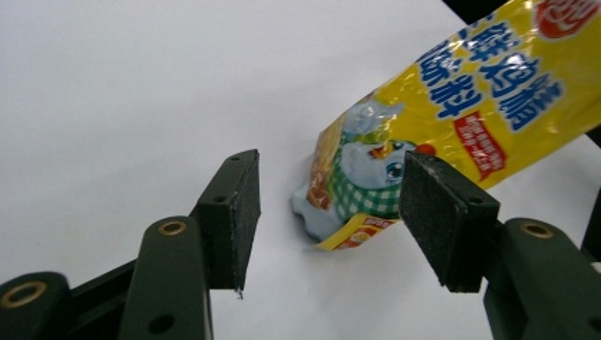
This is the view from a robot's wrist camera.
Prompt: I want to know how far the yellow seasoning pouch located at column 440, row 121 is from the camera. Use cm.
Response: Depth: 14.1 cm.

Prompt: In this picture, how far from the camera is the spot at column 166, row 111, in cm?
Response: The spot at column 166, row 111 sits about 22.1 cm away.

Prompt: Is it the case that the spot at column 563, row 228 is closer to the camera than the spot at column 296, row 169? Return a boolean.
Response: False

